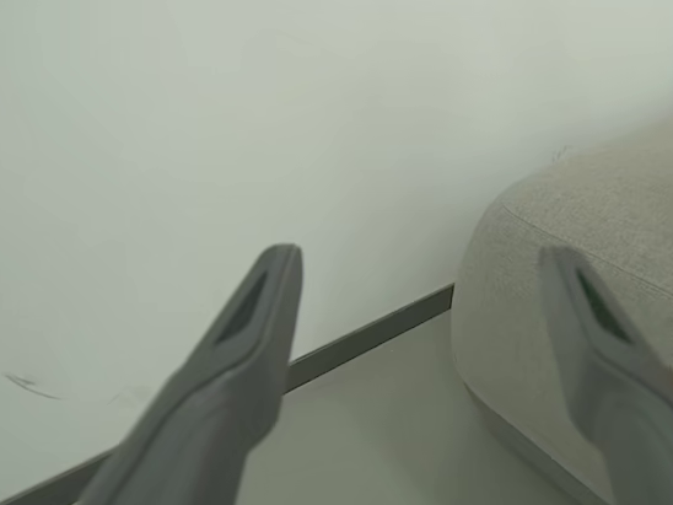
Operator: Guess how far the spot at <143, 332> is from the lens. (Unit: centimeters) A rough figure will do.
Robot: 76 centimeters, roughly.
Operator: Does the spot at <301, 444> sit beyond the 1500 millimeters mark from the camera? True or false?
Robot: false
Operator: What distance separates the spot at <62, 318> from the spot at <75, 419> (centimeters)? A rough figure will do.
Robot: About 14 centimeters.
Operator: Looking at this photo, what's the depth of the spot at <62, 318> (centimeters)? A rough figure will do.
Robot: Estimated at 70 centimeters.
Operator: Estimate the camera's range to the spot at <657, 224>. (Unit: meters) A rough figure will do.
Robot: Looks like 0.50 meters.
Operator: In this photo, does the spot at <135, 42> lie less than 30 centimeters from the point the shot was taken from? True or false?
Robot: false
